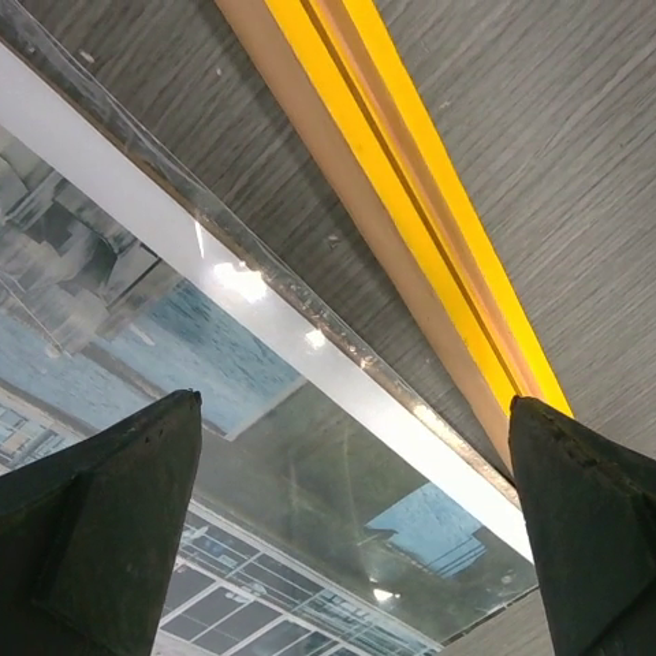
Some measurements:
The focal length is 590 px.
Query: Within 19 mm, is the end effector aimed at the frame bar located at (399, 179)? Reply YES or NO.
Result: NO
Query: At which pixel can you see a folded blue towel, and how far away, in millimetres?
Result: I don't see a folded blue towel.
